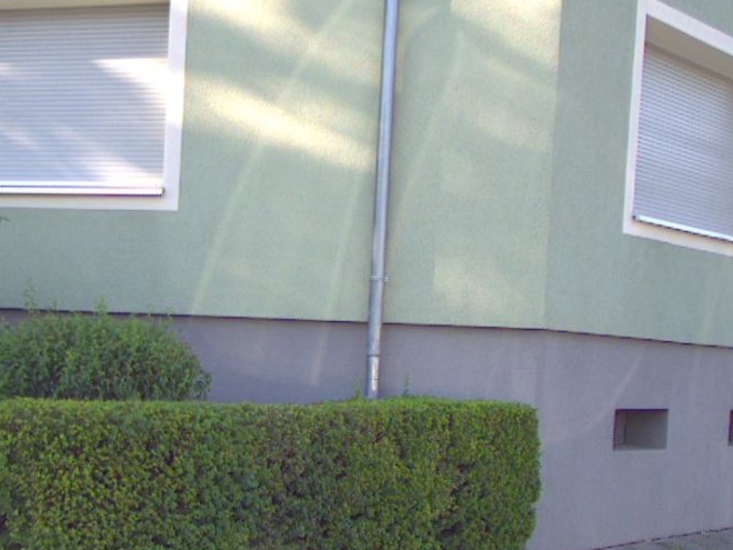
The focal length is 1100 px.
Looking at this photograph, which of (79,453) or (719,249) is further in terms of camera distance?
(719,249)

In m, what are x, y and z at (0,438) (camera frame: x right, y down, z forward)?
(-1.58, 0.67, 4.57)

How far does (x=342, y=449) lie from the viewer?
6.10m

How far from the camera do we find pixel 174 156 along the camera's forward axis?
326 inches

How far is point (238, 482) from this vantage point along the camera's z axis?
17.6 ft

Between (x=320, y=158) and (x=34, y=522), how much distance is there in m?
4.20

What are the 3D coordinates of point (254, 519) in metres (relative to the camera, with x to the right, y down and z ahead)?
(-0.55, 1.17, 5.42)

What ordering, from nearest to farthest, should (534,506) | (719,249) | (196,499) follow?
(196,499) < (534,506) < (719,249)

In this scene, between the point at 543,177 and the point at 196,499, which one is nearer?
the point at 196,499

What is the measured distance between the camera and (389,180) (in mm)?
7994

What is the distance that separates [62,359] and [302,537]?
166 cm

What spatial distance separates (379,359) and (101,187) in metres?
2.44

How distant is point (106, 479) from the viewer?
4.67 metres

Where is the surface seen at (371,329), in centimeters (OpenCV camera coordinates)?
(2, 38, 798)

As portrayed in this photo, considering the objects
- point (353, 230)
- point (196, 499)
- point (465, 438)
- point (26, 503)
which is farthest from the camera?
point (353, 230)

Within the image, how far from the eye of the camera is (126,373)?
624 cm

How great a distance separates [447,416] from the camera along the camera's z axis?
6.80 m

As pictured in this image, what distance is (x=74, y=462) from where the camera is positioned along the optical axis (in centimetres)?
460

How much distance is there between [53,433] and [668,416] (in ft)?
20.4

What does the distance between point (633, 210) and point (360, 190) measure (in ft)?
7.04

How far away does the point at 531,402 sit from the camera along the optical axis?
7.52 metres

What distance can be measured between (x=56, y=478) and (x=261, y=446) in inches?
48.7
